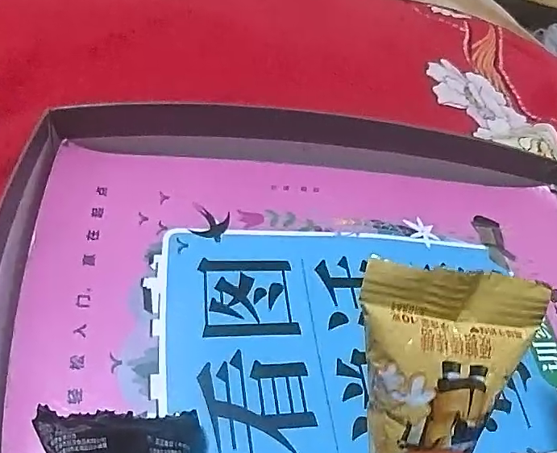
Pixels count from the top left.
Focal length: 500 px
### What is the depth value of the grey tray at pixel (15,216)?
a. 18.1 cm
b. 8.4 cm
a. 18.1 cm

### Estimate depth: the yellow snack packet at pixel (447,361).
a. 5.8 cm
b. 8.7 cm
b. 8.7 cm

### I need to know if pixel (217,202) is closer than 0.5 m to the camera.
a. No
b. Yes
b. Yes

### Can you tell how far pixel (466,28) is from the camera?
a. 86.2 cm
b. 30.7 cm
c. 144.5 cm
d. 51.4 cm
d. 51.4 cm

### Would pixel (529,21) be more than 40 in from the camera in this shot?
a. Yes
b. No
a. Yes

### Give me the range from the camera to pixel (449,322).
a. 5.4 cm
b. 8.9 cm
b. 8.9 cm

